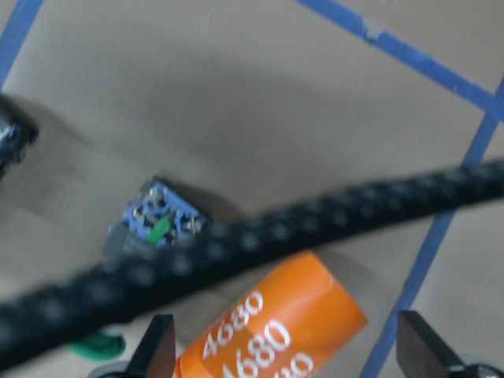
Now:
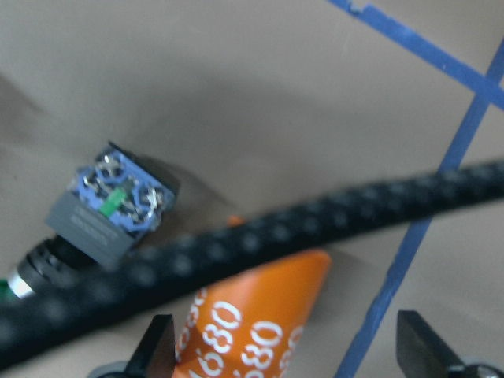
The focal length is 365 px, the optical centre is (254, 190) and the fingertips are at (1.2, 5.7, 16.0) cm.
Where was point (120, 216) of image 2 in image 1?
[166, 243]
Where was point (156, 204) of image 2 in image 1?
[195, 231]
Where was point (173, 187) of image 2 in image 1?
[209, 213]
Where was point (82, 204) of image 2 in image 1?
[132, 234]
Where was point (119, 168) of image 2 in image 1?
[162, 200]
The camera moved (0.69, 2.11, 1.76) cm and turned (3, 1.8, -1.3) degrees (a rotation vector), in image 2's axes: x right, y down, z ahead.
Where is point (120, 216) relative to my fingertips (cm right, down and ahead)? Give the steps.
In image 1: (166, 243)
Lens distortion: small
Corrected for the turn = (166, 243) rotated by (-3, -1.8, 1.3) degrees = (151, 261)
Shift in y = 261 - 216 = 45 px
Pixels from centre = 261 - 190 = 71 px
Depth = (focal length * move down - pixels from centre * move ahead) / shift = (365 * 2.11 - 71 * 1.76) / 45 = (770.15 - 124.96) / 45 = 645.19 / 45 = 14.3 cm
Right of the camera = (x - centre x) * depth / focal length = (120 - 254) * 14.3 / 365 = -5.2 cm
Down from the camera = (y - centre y) * depth / focal length = (216 - 190) * 14.3 / 365 = 1.0 cm
From the fingertips = (right, down, depth) - fingertips = (-5.2, 1.0, 14.3) - (1.2, 5.7, 16.0) = (-6.4, -4.7, -1.7) cm
If I closed now, would that point be between the fingertips? no
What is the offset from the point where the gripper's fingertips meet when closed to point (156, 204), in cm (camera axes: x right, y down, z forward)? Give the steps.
In image 1: (195, 231)
Lens distortion: small
Corrected for the turn = (195, 231) rotated by (-3, -1.8, 1.3) degrees = (182, 249)
Shift in y = 249 - 204 = 45 px
Pixels from centre = 249 - 190 = 59 px
Depth = (focal length * move down - pixels from centre * move ahead) / shift = (365 * 2.11 - 59 * 1.76) / 45 = (770.15 - 103.84) / 45 = 666.31 / 45 = 14.8 cm
Right of the camera = (x - centre x) * depth / focal length = (156 - 254) * 14.8 / 365 = -4.0 cm
Down from the camera = (y - centre y) * depth / focal length = (204 - 190) * 14.8 / 365 = 0.6 cm
From the fingertips = (right, down, depth) - fingertips = (-4.0, 0.6, 14.8) - (1.2, 5.7, 16.0) = (-5.2, -5.1, -1.2) cm
If I closed now, would that point be between the fingertips? no
